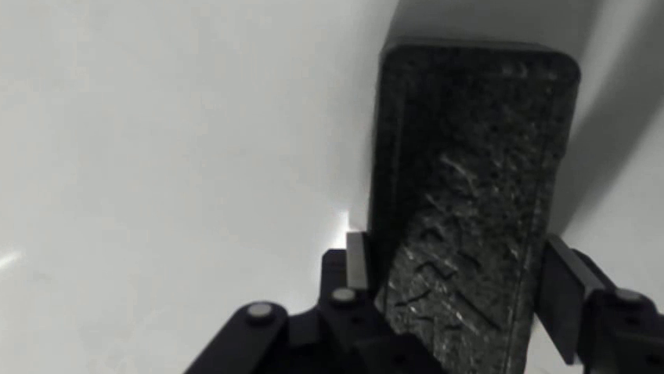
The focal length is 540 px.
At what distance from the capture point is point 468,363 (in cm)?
15.7

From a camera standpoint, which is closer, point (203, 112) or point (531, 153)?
point (531, 153)

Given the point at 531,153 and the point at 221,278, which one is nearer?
the point at 531,153

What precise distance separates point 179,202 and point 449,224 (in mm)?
96

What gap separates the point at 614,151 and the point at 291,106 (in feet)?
0.335

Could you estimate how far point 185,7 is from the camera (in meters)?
0.167

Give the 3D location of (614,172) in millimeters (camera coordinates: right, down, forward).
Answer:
(89, -5, 167)

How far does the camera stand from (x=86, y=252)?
201 millimetres

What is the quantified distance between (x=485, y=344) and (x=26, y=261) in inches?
6.66

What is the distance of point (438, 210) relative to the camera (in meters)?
0.146

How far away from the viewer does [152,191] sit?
0.189 m

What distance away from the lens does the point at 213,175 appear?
185 mm

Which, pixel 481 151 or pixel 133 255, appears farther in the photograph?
pixel 133 255

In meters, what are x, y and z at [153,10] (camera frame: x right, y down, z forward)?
(-0.055, -0.055, 0.169)

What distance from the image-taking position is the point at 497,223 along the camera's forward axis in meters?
0.146

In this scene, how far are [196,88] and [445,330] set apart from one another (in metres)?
0.109

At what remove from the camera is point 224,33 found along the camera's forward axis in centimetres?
16.8

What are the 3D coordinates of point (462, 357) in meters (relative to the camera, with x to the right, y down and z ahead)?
(0.039, 0.050, 0.157)

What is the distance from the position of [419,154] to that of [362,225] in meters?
0.049

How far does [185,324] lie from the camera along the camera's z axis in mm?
208

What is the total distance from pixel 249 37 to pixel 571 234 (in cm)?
12.2
